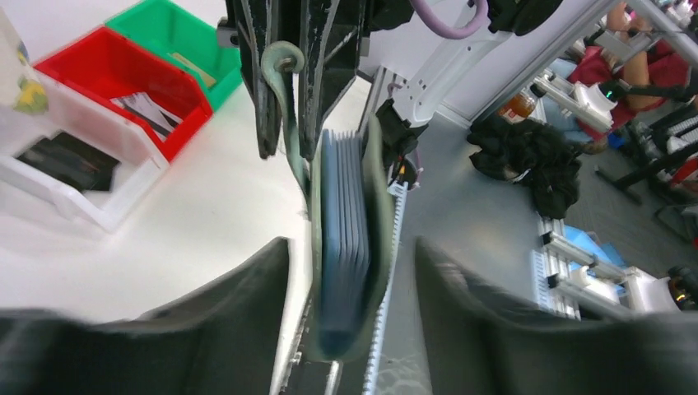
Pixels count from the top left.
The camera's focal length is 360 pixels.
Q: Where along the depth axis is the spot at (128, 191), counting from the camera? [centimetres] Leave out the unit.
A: 44.4
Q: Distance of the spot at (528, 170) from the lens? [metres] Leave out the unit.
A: 0.890
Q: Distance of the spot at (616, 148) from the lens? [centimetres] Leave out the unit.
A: 377.6
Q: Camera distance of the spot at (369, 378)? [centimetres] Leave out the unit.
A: 49.9
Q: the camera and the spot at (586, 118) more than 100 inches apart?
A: no
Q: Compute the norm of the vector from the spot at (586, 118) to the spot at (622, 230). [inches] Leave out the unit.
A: 85.0
